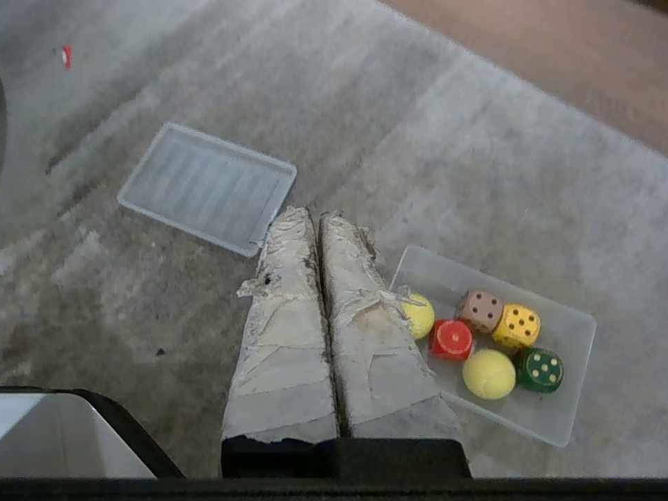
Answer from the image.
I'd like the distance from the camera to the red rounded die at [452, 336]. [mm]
Estimated at 614 mm.
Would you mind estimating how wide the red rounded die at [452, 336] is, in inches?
Roughly 2.2 in.
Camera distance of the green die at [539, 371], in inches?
Its depth is about 23.2 in.
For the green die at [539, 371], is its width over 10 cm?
No.
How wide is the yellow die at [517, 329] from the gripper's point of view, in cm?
My estimate is 5.4 cm.
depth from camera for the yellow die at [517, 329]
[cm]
Maybe 61.1 cm.
